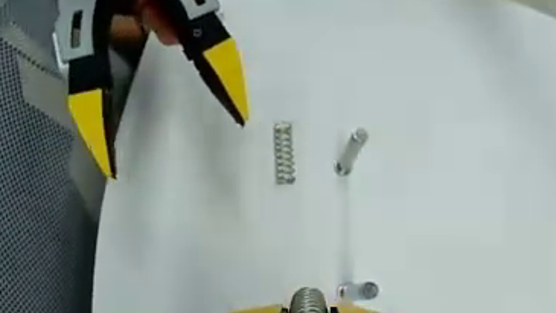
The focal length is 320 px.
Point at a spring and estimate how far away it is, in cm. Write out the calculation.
Location: (282, 130)
Opposite edges: (282, 122), (285, 183)
Size in the image = √((285 - 282)² + (183 - 122)²) = 61 px
Physical size ≈ 5.3 cm
Depth = focal length · physical size / size in the image = 320 · 5.3 / 61 = 27.8 cm
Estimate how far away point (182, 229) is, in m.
0.239
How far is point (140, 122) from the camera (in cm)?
27.5
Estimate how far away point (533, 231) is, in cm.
26.2
